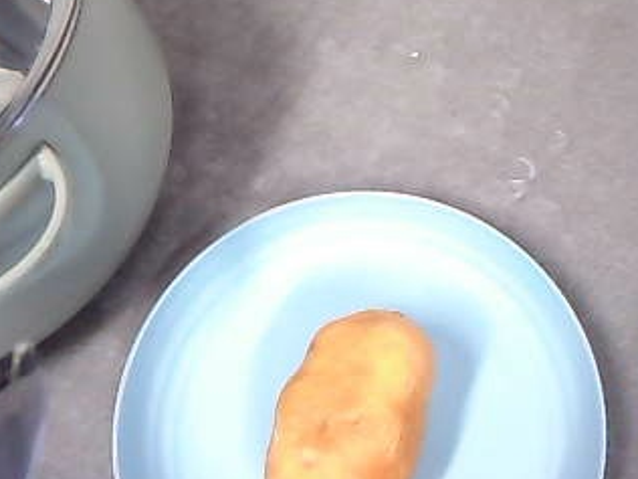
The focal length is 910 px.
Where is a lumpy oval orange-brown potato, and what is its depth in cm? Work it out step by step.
Pixel: (356, 401)
Endpoints: (278, 410), (421, 446)
Size in pixels = sqrt((421 - 278)^2 + (446 - 410)^2) = 147 px
True size ≈ 5.6 cm
Distance = focal length * true size / size in pixels = 910 * 5.6 / 147 = 34.7 cm
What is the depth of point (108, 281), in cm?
43.6
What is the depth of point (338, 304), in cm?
41.5
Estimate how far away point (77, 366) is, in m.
0.42
